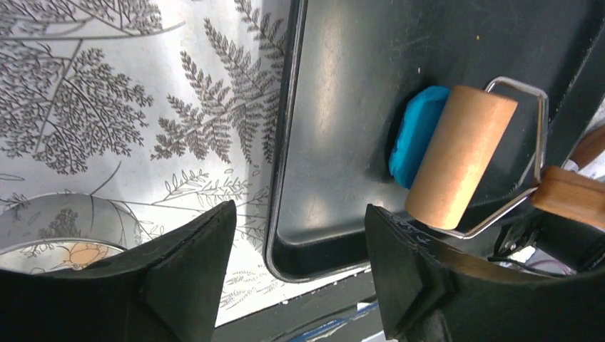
1. If the image were flipped top to bottom before planning, on which side, left or right, would the rolling pin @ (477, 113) appear?
Right.
2. If you kept only the pixel columns with index above width / 2, would the rolling pin still be visible?
Yes.
